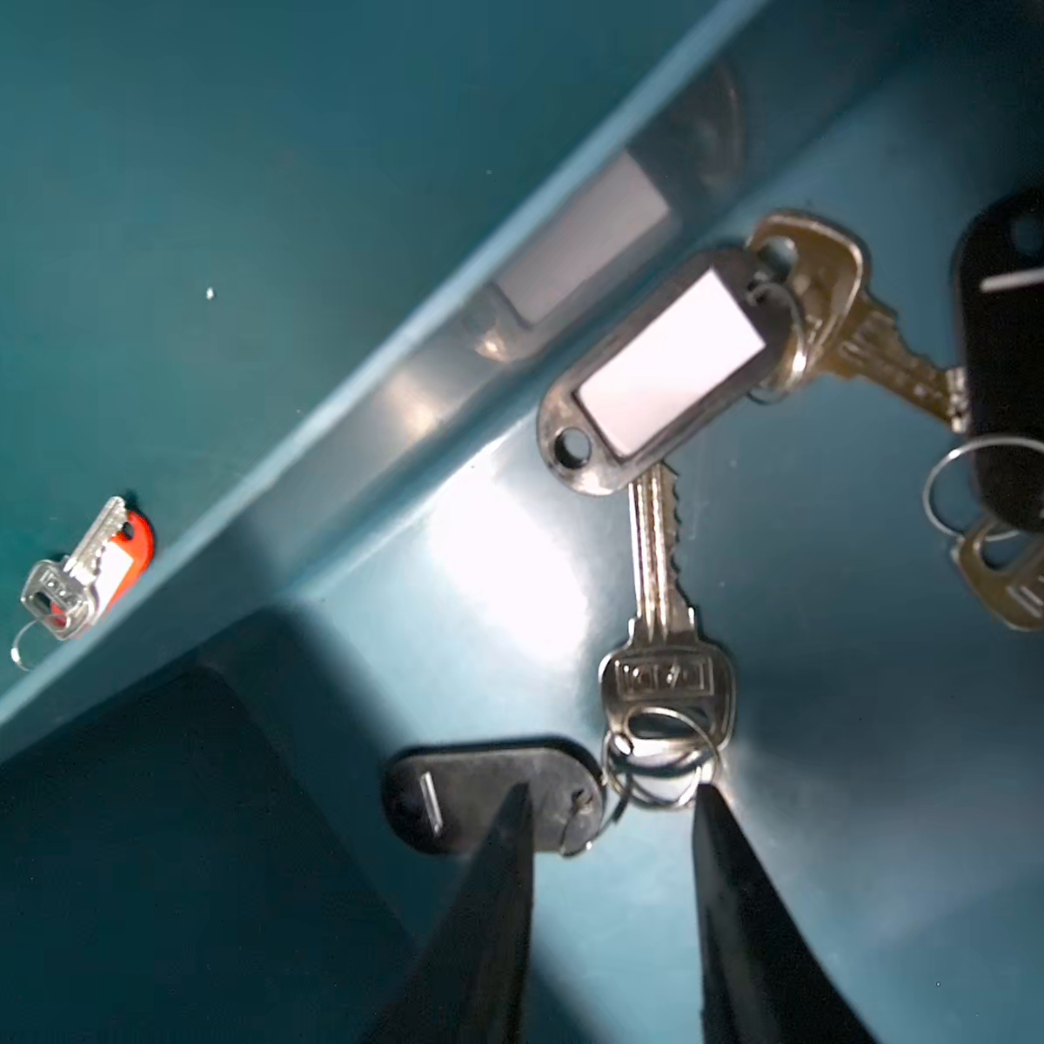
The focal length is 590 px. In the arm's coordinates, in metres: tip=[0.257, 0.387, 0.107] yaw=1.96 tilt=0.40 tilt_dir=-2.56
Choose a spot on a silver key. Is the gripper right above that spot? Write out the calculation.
Silver key: pixel (665, 679)
Going straight down, the gripper lands at: (608, 772)
Gap right in the image ≈ 0.010 m
Gap up in the image ≈ 0.019 m
Image right, in the arm's axes = (cos(yaw), sin(yaw)) = (cos(1.96), sin(1.96)) = (-0.379, 0.925)
Image up, in the arm's axes = (-sin(yaw), cos(yaw)) = (-0.925, -0.379)
Move = gap right × image right + gap up × image up = 0.010 × (-0.379, 0.925) + 0.019 × (-0.925, -0.379) = (-0.021, 0.002) m
Target = tip + move = (0.257, 0.387) + (-0.021, 0.002) = (0.236, 0.389) m
Distance to move = √((-0.021)² + 0.002²) = 0.021 m
Lined up (within 0.02 m)? 0.021 ≥ 0.02, so no
